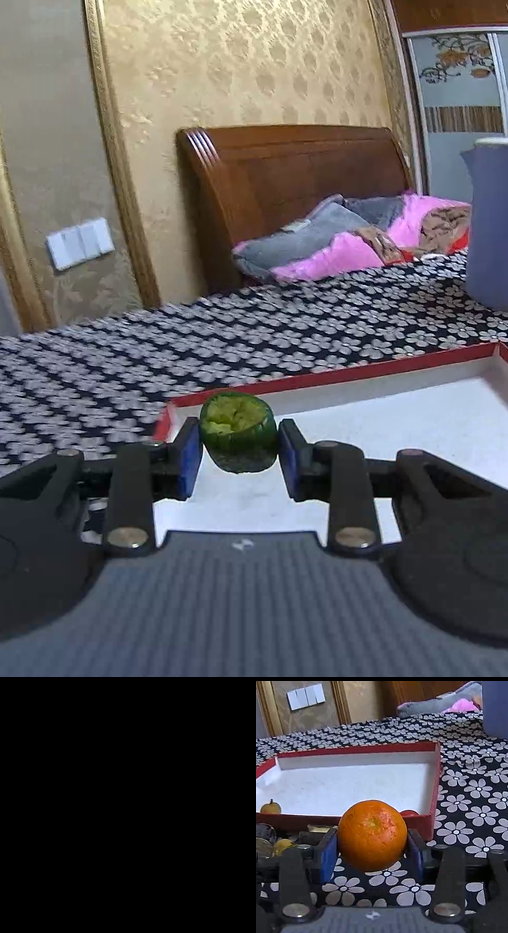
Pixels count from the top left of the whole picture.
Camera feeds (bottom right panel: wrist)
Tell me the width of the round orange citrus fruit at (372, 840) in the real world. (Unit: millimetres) 35mm
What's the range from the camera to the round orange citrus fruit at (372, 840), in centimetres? 11.8cm
